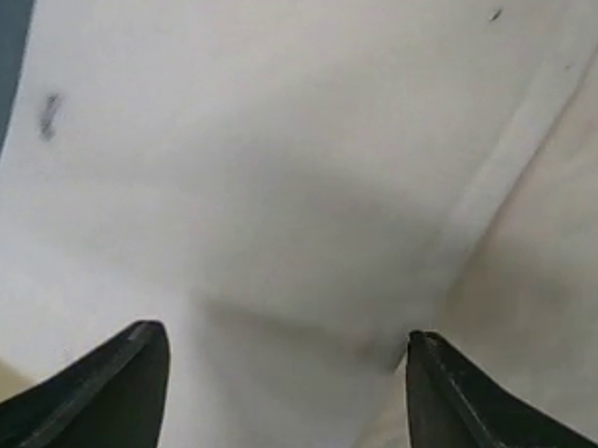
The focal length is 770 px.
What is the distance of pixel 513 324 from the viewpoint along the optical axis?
5.96 inches

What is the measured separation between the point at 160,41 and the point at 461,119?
58 millimetres

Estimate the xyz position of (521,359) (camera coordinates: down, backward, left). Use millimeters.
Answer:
(27, -152, -45)

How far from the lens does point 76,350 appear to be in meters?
0.181

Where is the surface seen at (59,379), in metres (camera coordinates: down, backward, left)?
(0.023, -0.111, 0.035)

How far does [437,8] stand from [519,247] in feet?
0.158

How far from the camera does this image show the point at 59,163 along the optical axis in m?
0.164

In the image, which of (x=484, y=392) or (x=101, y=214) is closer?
(x=484, y=392)

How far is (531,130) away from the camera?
0.141m

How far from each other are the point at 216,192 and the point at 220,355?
37 millimetres

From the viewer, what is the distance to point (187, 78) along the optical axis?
14.7cm

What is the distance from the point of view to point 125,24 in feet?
0.483

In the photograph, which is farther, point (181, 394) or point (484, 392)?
point (181, 394)

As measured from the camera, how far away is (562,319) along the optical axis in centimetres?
14.9

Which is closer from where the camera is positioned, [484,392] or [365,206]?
[484,392]

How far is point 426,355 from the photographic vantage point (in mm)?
126

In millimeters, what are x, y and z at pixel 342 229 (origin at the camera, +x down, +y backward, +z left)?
(1, -149, -9)

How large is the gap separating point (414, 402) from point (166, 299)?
61 mm

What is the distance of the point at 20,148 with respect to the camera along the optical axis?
166 millimetres

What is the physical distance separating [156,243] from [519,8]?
86 mm
